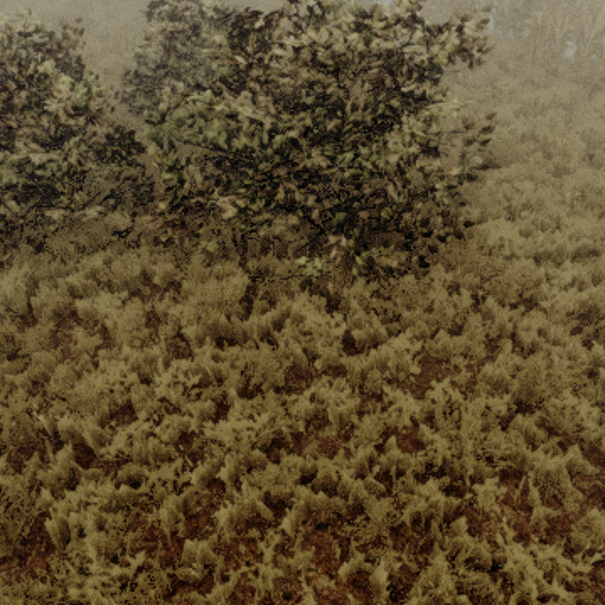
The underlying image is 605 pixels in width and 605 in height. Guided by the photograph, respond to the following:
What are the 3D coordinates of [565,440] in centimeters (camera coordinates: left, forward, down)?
(-272, 555, 139)

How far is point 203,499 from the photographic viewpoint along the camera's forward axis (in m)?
5.22

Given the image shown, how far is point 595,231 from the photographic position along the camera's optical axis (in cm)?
757

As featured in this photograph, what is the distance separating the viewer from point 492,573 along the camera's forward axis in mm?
4714

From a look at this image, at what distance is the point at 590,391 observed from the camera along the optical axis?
5808mm

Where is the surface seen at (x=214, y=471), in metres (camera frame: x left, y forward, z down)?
(0.81, 5.44, 1.57)

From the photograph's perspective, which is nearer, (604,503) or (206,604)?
(206,604)

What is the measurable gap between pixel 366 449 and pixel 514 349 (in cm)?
241

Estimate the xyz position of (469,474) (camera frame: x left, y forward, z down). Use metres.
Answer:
(-1.54, 5.03, 1.54)

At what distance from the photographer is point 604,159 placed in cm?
943

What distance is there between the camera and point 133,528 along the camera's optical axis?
519 cm

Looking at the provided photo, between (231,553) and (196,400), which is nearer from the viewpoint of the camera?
(231,553)

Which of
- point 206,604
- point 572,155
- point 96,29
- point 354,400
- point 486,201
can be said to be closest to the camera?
point 206,604

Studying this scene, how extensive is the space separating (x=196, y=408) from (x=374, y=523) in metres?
2.11

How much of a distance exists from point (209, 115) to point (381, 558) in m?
4.96

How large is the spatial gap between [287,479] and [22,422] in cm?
276

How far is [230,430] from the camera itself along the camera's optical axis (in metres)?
5.20

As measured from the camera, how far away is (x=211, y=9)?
933 centimetres

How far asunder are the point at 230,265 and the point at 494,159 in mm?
6040

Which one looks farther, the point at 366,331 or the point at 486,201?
the point at 486,201

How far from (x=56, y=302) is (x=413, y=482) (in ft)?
16.1

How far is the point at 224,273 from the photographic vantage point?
733 centimetres

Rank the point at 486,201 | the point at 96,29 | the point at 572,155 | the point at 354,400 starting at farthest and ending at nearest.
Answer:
the point at 96,29 → the point at 572,155 → the point at 486,201 → the point at 354,400
